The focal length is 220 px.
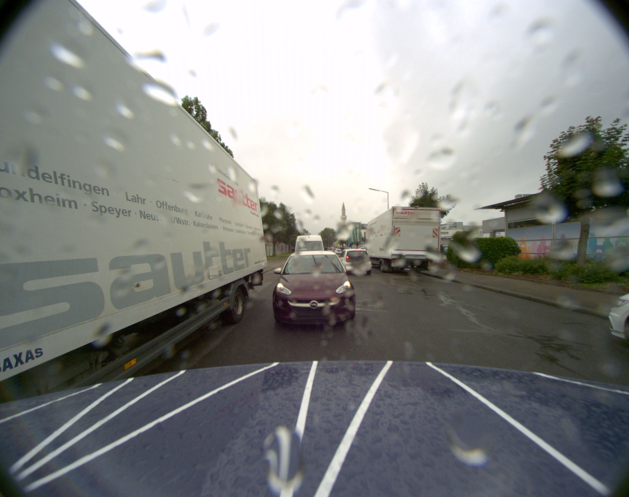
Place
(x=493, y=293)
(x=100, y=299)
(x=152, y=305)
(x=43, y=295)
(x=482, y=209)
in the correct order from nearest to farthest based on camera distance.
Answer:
(x=43, y=295) < (x=100, y=299) < (x=152, y=305) < (x=493, y=293) < (x=482, y=209)

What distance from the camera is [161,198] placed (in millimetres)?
2581

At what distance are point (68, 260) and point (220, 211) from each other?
105 inches

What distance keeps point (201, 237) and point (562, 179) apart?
531 inches

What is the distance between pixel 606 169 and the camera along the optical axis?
770 cm

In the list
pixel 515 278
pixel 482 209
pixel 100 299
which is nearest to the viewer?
pixel 100 299

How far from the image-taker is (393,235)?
38.0 feet

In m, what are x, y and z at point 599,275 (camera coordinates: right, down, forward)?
(9.86, 0.84, 7.68)

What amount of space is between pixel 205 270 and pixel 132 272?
128cm

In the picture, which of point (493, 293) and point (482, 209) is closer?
point (493, 293)

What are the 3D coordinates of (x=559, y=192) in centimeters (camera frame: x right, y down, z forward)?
(1016, -244, 922)

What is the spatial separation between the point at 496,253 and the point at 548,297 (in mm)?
6810

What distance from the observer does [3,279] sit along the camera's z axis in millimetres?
1242

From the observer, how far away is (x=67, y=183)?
5.33 feet

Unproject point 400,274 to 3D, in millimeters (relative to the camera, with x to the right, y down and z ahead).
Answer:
(5359, 1474, 14043)

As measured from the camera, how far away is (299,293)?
4.33 meters

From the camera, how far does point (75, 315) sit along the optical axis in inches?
61.8

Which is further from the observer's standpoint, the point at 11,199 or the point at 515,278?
the point at 515,278

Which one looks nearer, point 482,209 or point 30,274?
point 30,274

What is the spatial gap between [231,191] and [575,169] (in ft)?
42.5

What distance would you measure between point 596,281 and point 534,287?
161 centimetres

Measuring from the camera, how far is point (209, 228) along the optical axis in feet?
11.8

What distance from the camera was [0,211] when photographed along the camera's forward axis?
1257mm
